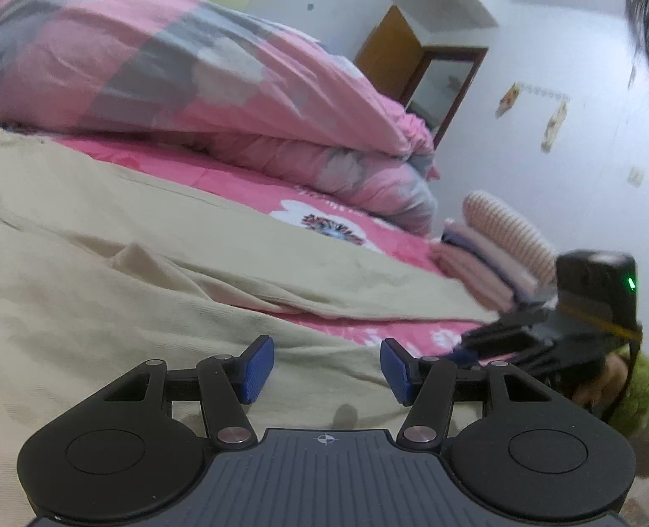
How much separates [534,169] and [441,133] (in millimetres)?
859

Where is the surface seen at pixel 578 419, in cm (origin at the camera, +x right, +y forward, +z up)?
(6.5, 5.3, -3.9)

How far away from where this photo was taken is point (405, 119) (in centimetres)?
102.2

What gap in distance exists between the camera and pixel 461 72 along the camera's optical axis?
7.313 ft

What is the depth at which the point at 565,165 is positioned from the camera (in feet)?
4.217

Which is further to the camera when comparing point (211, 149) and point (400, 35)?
point (400, 35)

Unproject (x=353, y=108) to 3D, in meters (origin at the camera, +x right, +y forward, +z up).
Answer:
(0.059, 0.605, 0.327)

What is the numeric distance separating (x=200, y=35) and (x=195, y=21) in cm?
3.0

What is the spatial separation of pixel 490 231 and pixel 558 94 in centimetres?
158.2

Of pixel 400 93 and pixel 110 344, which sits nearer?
pixel 110 344

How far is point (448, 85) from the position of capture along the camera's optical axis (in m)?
2.486

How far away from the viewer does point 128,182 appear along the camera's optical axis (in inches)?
11.89

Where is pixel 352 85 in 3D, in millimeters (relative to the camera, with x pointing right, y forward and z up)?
(56, 571, 364)

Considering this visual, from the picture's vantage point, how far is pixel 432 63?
2.463 metres

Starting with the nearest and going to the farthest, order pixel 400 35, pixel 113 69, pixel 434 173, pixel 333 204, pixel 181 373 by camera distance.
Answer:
pixel 181 373, pixel 113 69, pixel 333 204, pixel 434 173, pixel 400 35

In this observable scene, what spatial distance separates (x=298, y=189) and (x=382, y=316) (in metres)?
0.466

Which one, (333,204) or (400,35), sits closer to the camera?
(333,204)

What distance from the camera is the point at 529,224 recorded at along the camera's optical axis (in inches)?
22.99

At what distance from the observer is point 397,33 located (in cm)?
206.0

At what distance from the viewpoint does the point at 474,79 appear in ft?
6.187

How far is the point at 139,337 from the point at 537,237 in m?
0.690

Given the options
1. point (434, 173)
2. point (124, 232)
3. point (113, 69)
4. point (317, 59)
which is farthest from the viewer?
point (434, 173)

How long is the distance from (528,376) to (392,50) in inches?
111.30
